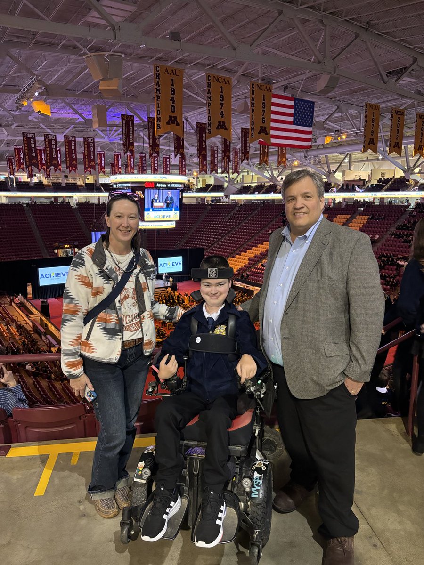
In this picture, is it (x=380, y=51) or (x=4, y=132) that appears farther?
(x=4, y=132)

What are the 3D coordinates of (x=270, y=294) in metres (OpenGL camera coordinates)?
(0.33, -0.06, -2.10)

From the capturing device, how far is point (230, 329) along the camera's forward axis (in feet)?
7.16

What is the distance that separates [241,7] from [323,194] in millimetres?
9404

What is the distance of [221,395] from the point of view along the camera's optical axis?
216cm

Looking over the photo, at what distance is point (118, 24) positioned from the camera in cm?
670

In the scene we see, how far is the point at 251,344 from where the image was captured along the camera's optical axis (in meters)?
2.17

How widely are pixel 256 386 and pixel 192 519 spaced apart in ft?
2.55

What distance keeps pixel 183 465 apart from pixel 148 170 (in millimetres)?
43574

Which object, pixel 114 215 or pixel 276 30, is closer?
pixel 114 215

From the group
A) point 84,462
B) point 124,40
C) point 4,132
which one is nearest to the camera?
point 84,462

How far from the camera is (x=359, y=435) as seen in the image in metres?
3.08

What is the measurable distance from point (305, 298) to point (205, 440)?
3.00 feet

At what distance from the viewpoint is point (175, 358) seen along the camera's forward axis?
6.93ft

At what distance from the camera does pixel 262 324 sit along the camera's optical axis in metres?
2.18

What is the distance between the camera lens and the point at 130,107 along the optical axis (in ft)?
62.0

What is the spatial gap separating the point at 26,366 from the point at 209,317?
7800mm

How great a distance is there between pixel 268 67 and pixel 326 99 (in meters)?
4.20

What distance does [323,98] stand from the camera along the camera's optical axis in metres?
16.3

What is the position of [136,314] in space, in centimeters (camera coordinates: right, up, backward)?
(-45, -19, -225)

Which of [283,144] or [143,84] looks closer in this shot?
[283,144]

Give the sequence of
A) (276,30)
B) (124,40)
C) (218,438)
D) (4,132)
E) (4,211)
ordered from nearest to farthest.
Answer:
(218,438) < (124,40) < (276,30) < (4,132) < (4,211)

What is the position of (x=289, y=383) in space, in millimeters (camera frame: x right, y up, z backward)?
(408, -529, -1969)
